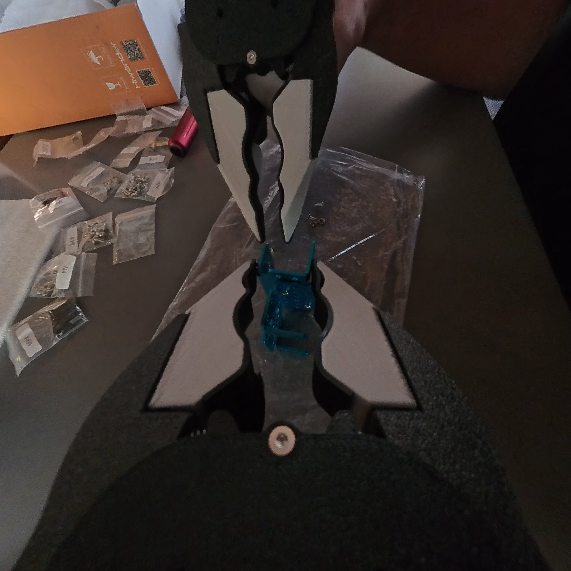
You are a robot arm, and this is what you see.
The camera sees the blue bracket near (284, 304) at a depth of 6.6 inches.
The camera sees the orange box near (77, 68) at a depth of 10.4 inches.
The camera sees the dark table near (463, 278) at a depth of 7.2 inches.
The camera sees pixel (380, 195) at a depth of 8.7 inches.
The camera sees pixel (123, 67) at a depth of 10.6 inches.
